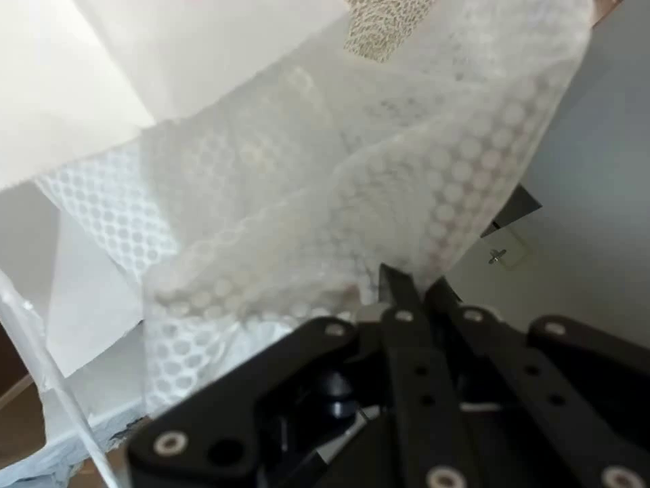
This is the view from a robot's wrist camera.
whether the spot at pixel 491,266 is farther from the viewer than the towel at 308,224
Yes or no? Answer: Yes
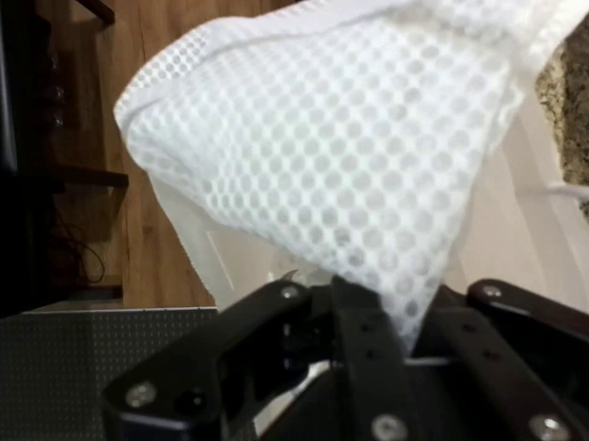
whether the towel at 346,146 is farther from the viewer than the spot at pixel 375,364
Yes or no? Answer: Yes
